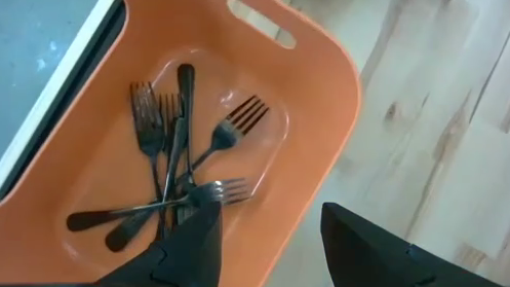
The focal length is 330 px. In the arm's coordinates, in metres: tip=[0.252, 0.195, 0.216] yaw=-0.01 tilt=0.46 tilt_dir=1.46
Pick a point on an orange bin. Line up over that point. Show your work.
Orange bin: at (10, 245)
Spot straight below the gripper: (243, 201)
Error right in the picture ≈ -0.179 m
Error up in the picture ≈ -0.032 m
Picture right, in the arm's axes = (cos(yaw), sin(yaw)) = (cos(-0.01), sin(-0.01)) = (1.000, -0.010)
Picture up, in the arm's axes = (-sin(yaw), cos(yaw)) = (0.010, 1.000)
Move = error right × picture right + error up × picture up = -0.179 × (1.000, -0.010) + (-0.032) × (0.010, 1.000) = (-0.179, -0.030) m
Target = tip + move = (0.252, 0.195) + (-0.179, -0.030) = (0.073, 0.165) m
Length of the move = √((-0.179)² + (-0.030)²) = 0.181 m
Lined up before the move (within 0.02 m)? 0.181 ≥ 0.02, so no
